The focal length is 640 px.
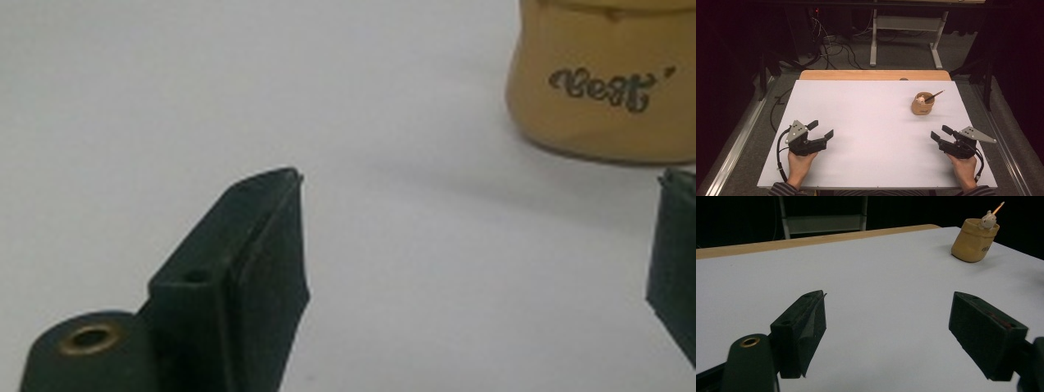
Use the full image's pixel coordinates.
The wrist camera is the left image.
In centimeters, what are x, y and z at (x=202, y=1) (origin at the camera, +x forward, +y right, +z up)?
(42.8, -9.3, 12.7)

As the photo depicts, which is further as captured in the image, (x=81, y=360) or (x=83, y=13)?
(x=83, y=13)

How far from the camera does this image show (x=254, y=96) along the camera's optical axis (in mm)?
313

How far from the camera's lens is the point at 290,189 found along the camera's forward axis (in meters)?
0.095

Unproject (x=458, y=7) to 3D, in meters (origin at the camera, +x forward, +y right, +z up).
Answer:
(0.342, 0.060, 0.103)

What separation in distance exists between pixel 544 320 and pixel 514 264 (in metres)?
0.023

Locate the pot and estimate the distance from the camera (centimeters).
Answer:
(635, 22), 17.8 centimeters

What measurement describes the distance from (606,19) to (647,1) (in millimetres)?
13

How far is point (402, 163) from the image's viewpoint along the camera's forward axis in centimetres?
24.5

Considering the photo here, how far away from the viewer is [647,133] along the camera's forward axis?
199 millimetres

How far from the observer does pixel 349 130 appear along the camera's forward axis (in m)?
0.270

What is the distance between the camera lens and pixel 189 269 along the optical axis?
7.4 centimetres

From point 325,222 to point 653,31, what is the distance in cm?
12.3

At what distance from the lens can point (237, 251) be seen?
0.078 meters

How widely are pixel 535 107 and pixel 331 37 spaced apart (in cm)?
15.8

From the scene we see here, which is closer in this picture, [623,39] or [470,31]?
[623,39]

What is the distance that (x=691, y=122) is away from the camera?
0.193 m

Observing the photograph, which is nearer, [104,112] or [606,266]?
[606,266]
